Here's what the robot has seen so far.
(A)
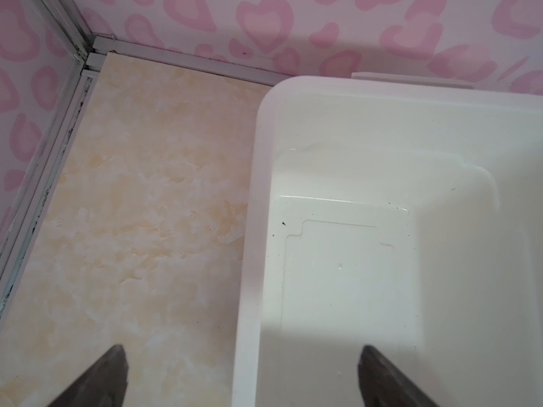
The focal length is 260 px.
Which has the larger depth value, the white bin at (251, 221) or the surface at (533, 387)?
surface at (533, 387)
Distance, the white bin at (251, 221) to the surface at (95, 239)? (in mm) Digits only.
256
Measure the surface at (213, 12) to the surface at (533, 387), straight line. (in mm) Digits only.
460
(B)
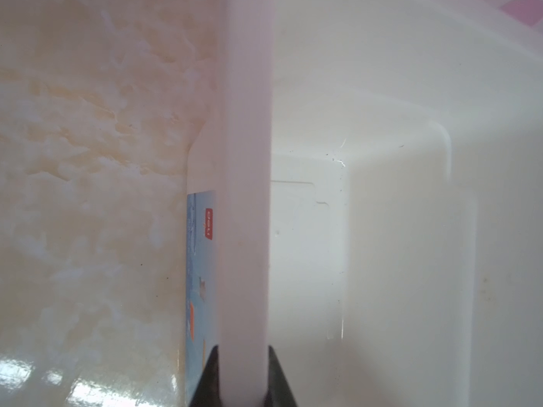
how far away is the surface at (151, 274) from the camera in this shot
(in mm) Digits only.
215
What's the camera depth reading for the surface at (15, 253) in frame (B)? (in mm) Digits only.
170
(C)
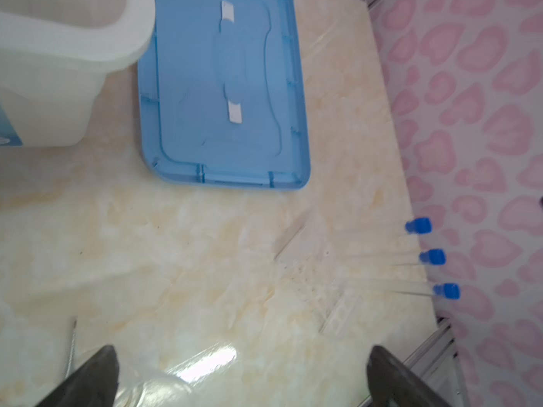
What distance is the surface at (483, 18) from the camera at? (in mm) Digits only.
542
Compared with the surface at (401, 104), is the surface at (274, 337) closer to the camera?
yes
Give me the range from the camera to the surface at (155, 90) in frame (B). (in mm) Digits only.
215
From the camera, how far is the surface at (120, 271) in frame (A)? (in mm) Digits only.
296
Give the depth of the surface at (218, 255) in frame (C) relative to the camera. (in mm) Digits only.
304
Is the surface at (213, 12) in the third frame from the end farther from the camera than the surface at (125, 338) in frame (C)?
yes
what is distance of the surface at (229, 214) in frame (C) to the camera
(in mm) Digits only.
322
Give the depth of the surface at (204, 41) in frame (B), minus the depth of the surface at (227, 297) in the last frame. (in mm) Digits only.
-66
